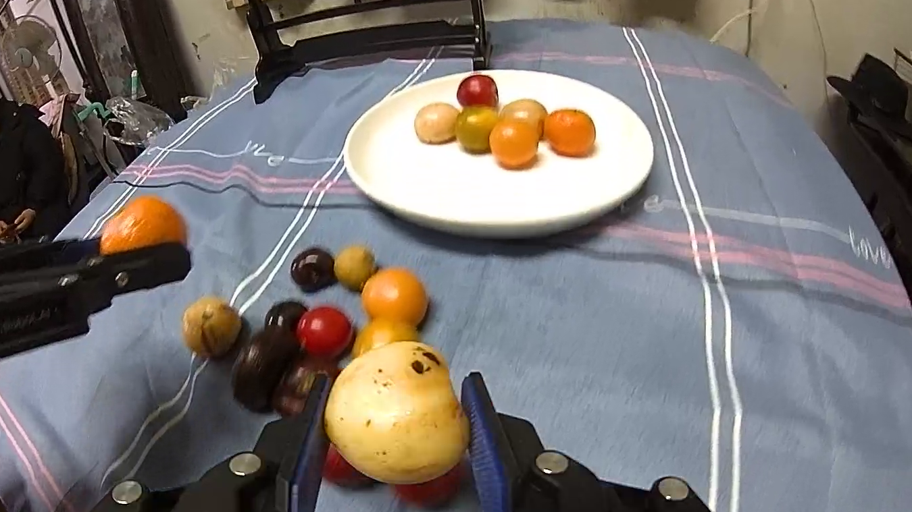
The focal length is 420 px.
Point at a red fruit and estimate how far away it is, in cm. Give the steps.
Location: (325, 330)
Edge pixels: (324, 306), (324, 356)
Apparent size = 356 − 306 = 50 px
Real size ≈ 2.8 cm
Distance from the camera = focal length × real size ÷ apparent size = 420 × 2.8 ÷ 50 = 23.5 cm
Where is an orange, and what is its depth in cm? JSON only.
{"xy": [144, 221], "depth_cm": 15.9}
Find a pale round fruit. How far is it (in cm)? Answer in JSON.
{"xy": [209, 322], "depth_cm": 23.9}
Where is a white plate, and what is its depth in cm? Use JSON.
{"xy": [452, 191], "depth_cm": 31.2}
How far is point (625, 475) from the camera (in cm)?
15.4
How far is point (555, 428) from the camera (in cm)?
17.9
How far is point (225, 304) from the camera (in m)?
0.255
